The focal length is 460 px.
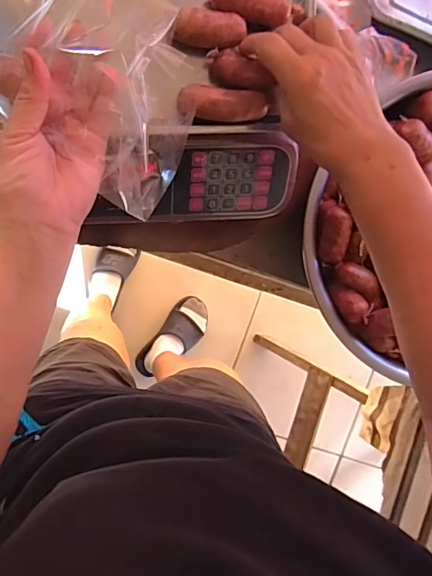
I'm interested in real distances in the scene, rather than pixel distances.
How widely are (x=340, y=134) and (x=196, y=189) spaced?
173 millimetres

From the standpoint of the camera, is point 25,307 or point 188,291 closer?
point 25,307

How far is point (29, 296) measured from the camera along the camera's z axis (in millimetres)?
302

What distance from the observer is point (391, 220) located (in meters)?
0.38

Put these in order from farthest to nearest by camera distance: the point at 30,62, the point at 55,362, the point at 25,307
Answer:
the point at 55,362, the point at 25,307, the point at 30,62

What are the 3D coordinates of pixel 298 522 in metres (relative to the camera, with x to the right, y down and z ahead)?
(0.040, 0.121, 0.264)

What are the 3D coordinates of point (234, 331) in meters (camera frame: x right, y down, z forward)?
(0.044, 0.119, 1.348)

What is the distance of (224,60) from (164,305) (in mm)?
940

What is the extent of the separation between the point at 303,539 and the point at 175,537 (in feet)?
0.21

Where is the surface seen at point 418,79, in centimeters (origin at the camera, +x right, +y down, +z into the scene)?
(23.9, -25.3, 57.3)

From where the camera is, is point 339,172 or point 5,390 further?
point 339,172

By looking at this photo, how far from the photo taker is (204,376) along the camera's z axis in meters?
0.71

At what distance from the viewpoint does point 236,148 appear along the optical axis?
0.48m

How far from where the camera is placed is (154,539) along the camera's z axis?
239 millimetres

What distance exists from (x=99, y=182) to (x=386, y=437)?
595mm

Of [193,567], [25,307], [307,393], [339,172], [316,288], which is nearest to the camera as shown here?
[193,567]

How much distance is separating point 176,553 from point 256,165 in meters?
0.37

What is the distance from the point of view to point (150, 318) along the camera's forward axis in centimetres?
129.4

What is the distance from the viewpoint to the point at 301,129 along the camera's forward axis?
384mm

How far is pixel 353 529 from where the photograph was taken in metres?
0.27

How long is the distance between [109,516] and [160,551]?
1.27 inches

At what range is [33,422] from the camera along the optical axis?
503 millimetres

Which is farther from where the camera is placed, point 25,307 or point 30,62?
point 25,307
